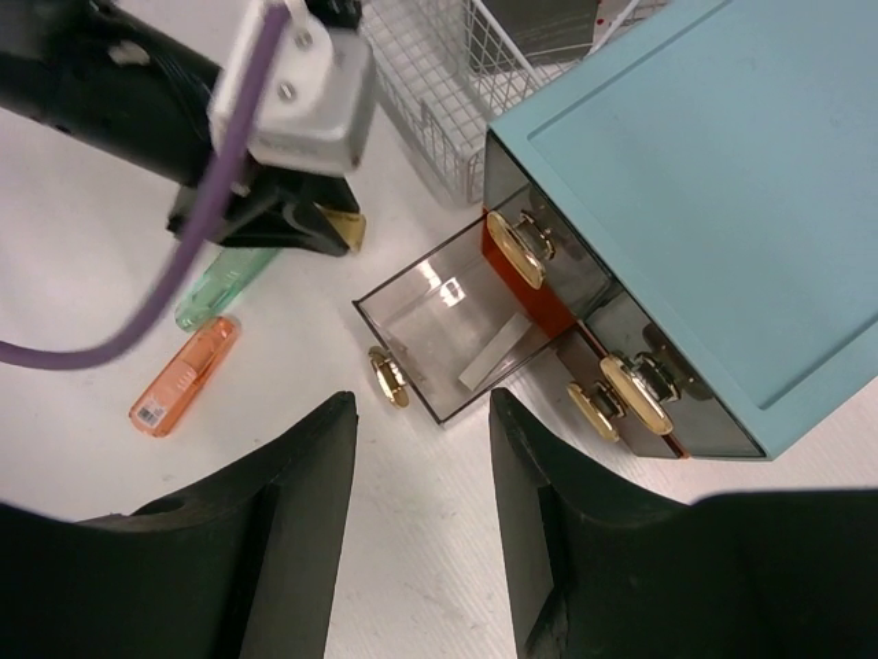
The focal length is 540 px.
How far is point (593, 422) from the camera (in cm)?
29.9
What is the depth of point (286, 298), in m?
0.36
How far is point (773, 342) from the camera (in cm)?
19.3
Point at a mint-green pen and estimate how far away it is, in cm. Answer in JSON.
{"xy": [236, 268], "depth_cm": 35.2}
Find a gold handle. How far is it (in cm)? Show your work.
Pixel: (388, 374)
Opposite edges: (374, 346), (404, 406)
Size in the image = sqrt((404 - 374)^2 + (406 - 346)^2) = 67 px
True size: about 3.8 cm
Distance from the camera = focal length * true size / size in the image = 540 * 3.8 / 67 = 30.6 cm
